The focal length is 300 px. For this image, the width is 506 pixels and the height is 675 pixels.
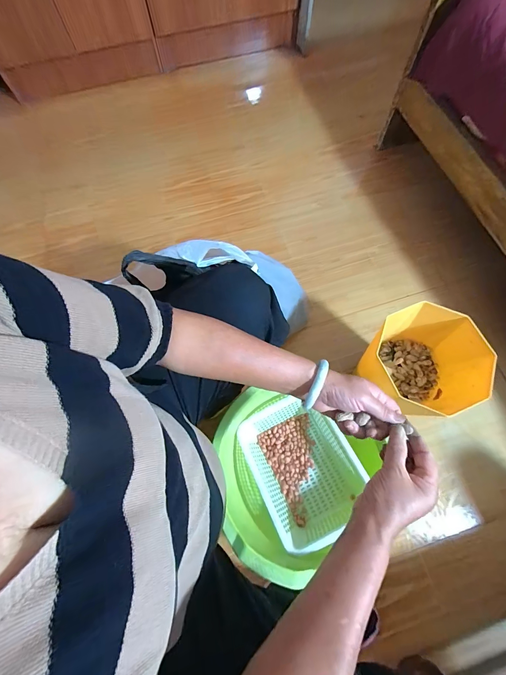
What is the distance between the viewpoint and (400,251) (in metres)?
1.00

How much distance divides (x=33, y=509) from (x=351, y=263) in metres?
0.95

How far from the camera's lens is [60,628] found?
6.53 inches

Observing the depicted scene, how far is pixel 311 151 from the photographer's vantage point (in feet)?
3.66

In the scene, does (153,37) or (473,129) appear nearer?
(473,129)

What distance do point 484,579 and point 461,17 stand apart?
1.27 m

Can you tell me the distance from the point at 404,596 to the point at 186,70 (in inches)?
76.62

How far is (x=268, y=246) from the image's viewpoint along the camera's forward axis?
99.0 cm

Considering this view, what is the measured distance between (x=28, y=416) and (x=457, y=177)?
1091 millimetres

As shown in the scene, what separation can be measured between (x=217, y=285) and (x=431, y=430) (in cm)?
68.1

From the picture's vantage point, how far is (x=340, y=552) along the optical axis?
31.9cm

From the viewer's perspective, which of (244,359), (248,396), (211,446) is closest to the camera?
(244,359)

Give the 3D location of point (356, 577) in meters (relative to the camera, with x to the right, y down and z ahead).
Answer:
(0.101, 0.234, 0.293)

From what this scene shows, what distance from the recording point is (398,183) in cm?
107.6

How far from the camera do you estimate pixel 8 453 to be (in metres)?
0.18

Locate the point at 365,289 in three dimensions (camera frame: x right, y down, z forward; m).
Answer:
(0.343, -0.148, 0.920)

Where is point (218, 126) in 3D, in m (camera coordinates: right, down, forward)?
(-0.134, -0.827, 1.176)

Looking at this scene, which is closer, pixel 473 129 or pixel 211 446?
pixel 211 446

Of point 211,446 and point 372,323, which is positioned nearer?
point 211,446

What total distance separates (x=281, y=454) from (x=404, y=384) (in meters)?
0.34

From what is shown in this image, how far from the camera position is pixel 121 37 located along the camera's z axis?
1150 millimetres

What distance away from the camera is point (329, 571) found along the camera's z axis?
0.31m

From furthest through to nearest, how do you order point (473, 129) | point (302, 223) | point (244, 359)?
point (302, 223) > point (473, 129) > point (244, 359)
